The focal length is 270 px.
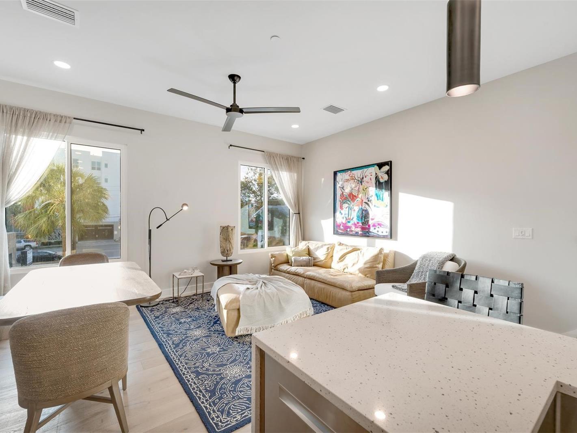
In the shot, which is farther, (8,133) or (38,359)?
(8,133)

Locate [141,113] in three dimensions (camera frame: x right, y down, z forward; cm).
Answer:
(-216, -152, 404)

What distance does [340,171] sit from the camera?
4927 mm

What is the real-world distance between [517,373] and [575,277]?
266 cm

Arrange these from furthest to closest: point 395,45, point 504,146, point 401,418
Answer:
1. point 504,146
2. point 395,45
3. point 401,418

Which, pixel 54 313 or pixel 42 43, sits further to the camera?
pixel 42 43

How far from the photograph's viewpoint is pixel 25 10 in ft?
6.85

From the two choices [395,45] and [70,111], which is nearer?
[395,45]

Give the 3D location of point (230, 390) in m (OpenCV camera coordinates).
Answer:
(-0.43, 1.30, 2.05)

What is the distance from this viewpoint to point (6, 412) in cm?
185

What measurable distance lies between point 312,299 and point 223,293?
163 centimetres

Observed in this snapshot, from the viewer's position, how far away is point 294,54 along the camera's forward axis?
2590 millimetres

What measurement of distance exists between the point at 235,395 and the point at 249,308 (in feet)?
3.01

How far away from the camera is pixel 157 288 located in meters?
1.89

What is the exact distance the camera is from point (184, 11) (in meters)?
2.08

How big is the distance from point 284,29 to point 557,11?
2.07 metres

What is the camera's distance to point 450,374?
0.74m

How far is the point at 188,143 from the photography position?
14.6 ft

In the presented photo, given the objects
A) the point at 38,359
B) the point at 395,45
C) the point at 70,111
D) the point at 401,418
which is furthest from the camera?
the point at 70,111

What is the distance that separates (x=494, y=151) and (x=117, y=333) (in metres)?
3.84

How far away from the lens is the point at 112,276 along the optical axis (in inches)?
89.7

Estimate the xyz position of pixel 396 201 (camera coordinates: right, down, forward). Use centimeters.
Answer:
(163, -23, 407)

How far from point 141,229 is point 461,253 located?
435cm
